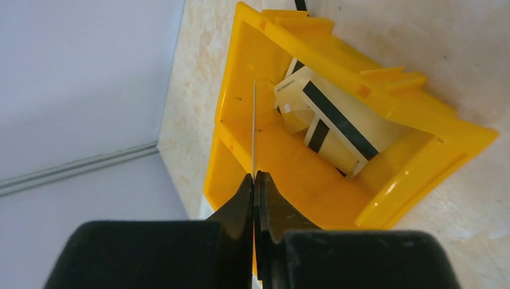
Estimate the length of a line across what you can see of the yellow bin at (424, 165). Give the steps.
Real size ≈ 19.9 cm
Opposite edges: (218, 103), (482, 149)
Size in pixels = √((482 - 218)² + (149 - 103)²) = 268 px
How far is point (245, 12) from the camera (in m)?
0.190
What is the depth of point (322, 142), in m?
0.246
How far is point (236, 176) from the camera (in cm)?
34.6
